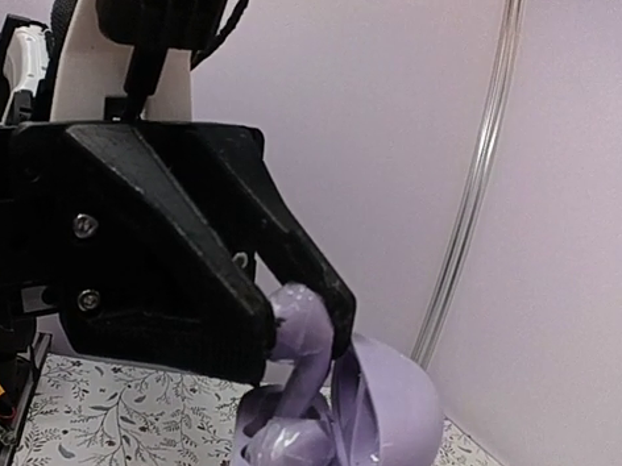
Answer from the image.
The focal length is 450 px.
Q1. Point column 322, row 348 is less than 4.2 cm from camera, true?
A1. No.

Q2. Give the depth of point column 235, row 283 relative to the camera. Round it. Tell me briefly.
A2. Close to 8 cm.

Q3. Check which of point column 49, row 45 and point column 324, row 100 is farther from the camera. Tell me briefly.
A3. Point column 324, row 100 is deeper.

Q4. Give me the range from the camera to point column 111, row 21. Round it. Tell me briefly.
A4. 10 cm or so.

